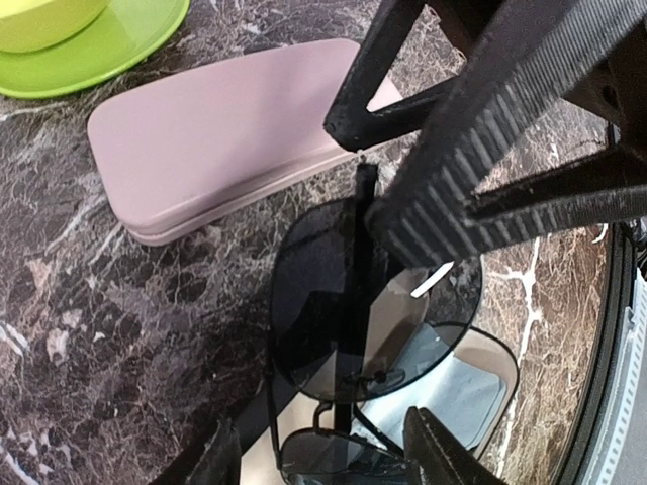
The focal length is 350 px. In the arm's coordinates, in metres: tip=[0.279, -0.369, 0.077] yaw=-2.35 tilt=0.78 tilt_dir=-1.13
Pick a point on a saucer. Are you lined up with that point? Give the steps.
Saucer: at (131, 29)
Spot straight below the gripper: (278, 399)
Offset right in the image ≈ -0.104 m
Offset up in the image ≈ 0.205 m
Image right, in the arm's axes = (cos(yaw), sin(yaw)) = (cos(-2.35), sin(-2.35)) = (-0.703, -0.711)
Image up, in the arm's axes = (-sin(yaw), cos(yaw)) = (0.711, -0.703)
Move = offset right × image right + offset up × image up = -0.104 × (-0.703, -0.711) + 0.205 × (0.711, -0.703) = (0.219, -0.070) m
New position = tip + move = (0.279, -0.369) + (0.219, -0.070) = (0.498, -0.439) m
Length of the move = √(0.219² + (-0.070)²) = 0.230 m
Lined up (within 0.02 m)? 0.230 ≥ 0.02, so no
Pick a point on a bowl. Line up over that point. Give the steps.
Bowl: at (68, 14)
Spot straight below the gripper: (278, 399)
Offset right in the image ≈ -0.135 m
Offset up in the image ≈ 0.184 m
Image right, in the arm's axes = (cos(yaw), sin(yaw)) = (cos(-2.35), sin(-2.35)) = (-0.703, -0.711)
Image up, in the arm's axes = (-sin(yaw), cos(yaw)) = (0.711, -0.703)
Move = offset right × image right + offset up × image up = -0.135 × (-0.703, -0.711) + 0.184 × (0.711, -0.703) = (0.226, -0.033) m
New position = tip + move = (0.279, -0.369) + (0.226, -0.033) = (0.505, -0.402) m
Length of the move = √(0.226² + (-0.033)²) = 0.228 m
Lined up before moving (within 0.02 m)? 0.228 ≥ 0.02, so no
